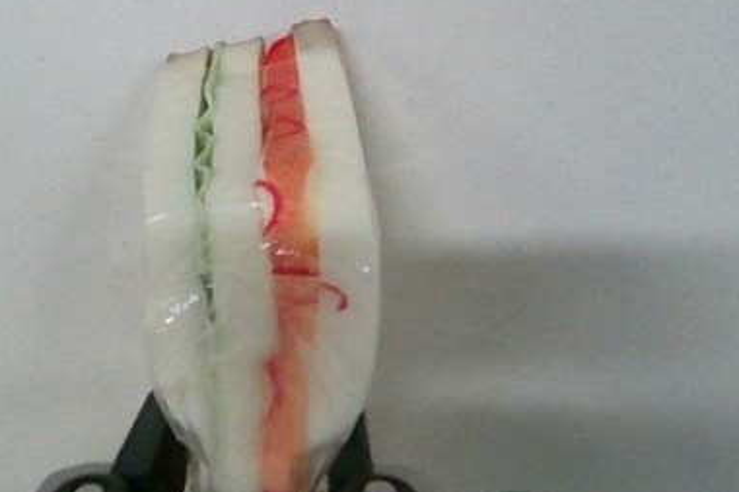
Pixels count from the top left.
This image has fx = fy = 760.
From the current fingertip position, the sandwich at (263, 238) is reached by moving 0 cm to the right, 5 cm up and 2 cm back.
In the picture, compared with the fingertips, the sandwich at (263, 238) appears higher.
